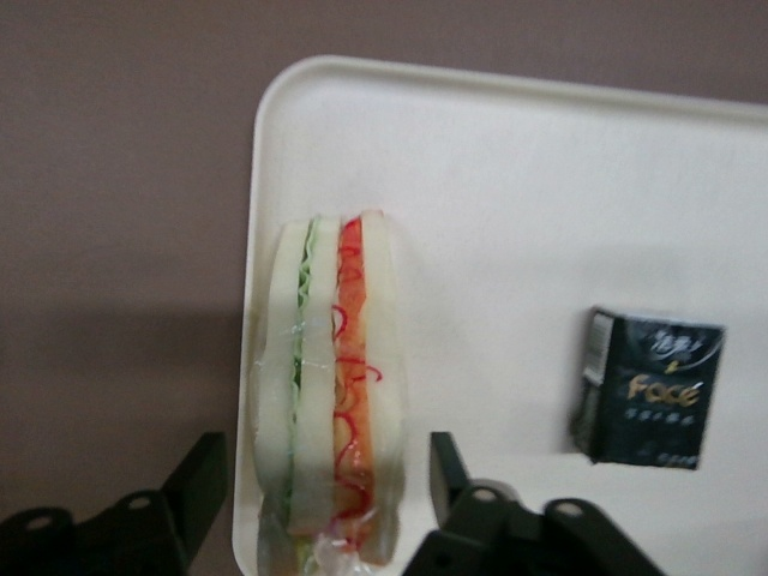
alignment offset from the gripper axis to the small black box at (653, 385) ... right 5.3 inches, then up 0.1 inches
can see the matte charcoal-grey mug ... no
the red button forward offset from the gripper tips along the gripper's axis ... can't see any red button
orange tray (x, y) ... no orange tray visible
